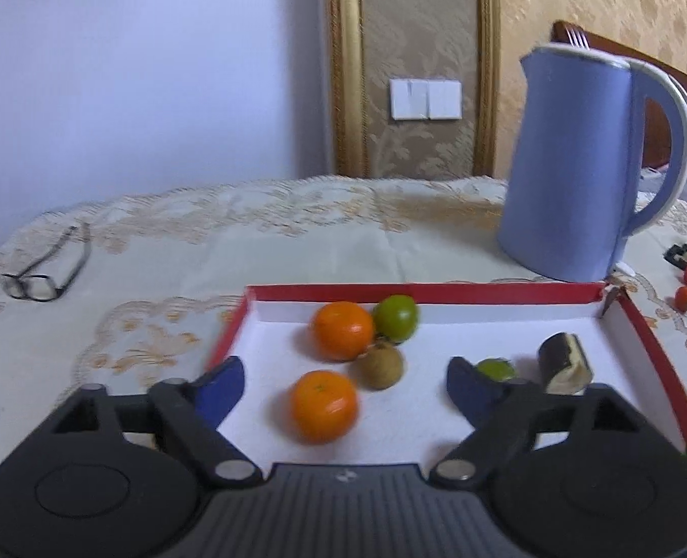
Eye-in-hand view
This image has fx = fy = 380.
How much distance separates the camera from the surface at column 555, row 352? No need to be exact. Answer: 22cm.
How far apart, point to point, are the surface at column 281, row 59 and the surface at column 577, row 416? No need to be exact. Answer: approx 87cm
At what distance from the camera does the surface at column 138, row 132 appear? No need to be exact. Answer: Close to 75cm.
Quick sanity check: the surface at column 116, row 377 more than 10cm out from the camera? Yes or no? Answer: yes
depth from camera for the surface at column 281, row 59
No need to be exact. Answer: The camera is 74cm from the surface at column 281, row 59.
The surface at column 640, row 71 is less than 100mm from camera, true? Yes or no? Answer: no
